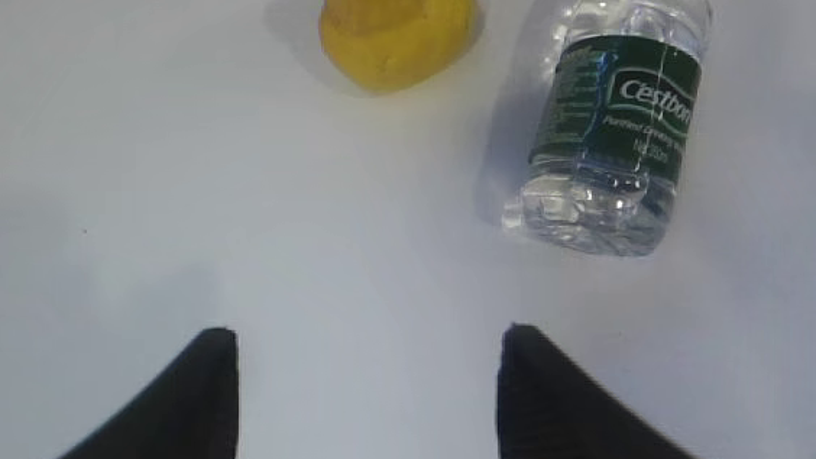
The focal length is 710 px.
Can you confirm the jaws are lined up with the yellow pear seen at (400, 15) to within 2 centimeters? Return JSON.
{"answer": false}

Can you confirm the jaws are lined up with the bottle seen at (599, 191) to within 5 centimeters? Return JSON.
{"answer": false}

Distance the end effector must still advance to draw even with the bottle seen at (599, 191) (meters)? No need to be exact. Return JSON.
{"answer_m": 0.17}

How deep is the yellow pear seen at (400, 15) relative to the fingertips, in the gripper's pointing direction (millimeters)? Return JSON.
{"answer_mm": 218}

